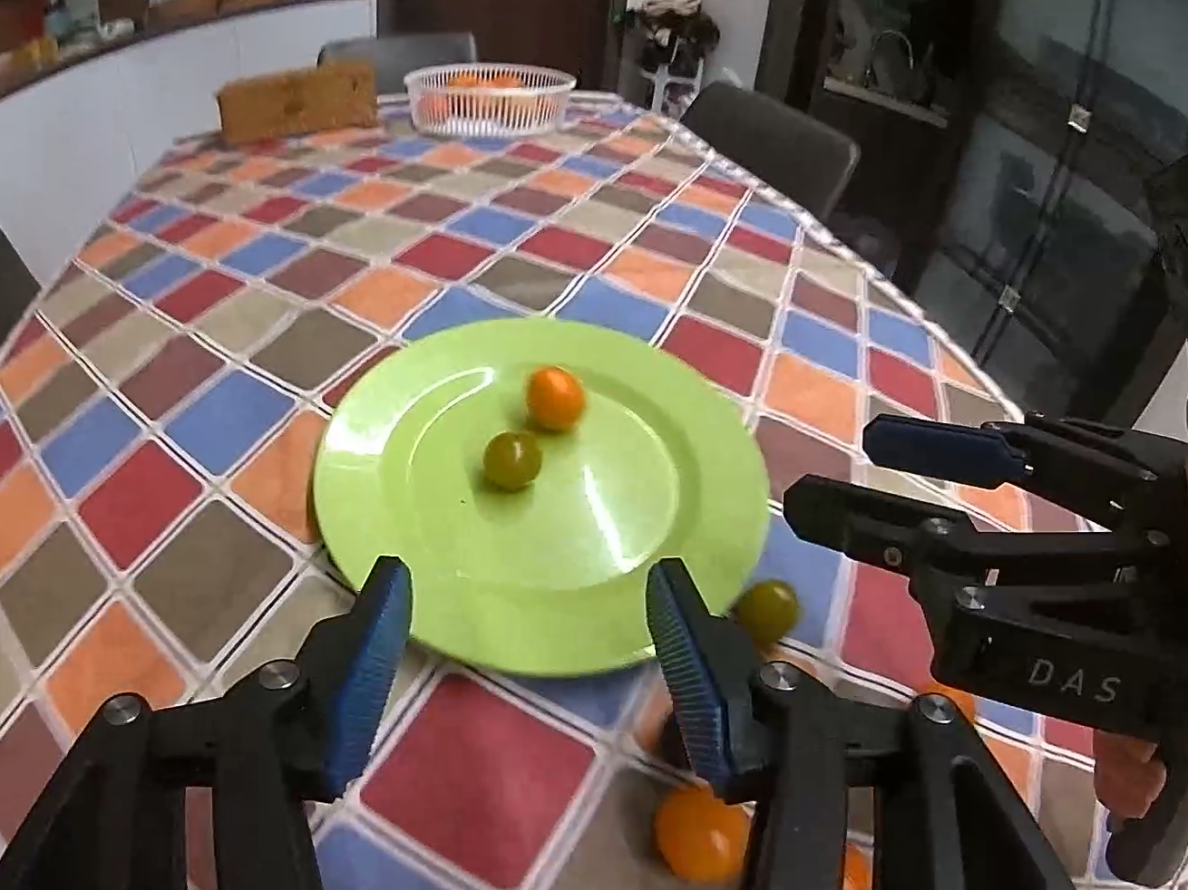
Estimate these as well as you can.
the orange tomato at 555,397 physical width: 31 millimeters
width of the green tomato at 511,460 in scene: 28 millimeters
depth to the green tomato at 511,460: 259 millimeters
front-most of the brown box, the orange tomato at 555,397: the orange tomato
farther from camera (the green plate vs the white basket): the white basket
